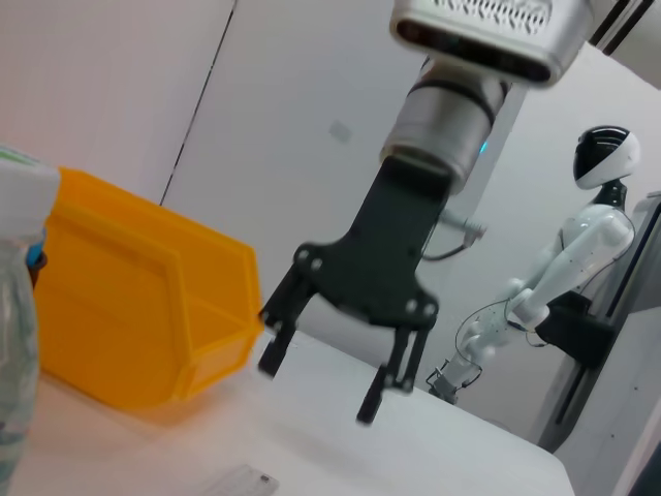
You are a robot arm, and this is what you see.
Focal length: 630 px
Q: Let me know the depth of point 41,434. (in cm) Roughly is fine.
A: Roughly 37 cm.
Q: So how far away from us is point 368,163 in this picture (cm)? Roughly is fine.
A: Roughly 82 cm.
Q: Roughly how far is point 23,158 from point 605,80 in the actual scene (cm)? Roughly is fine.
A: They're about 240 cm apart.
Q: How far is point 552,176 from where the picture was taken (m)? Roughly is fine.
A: Maybe 2.29 m.
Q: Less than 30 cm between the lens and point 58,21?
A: No
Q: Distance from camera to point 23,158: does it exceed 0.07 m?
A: Yes
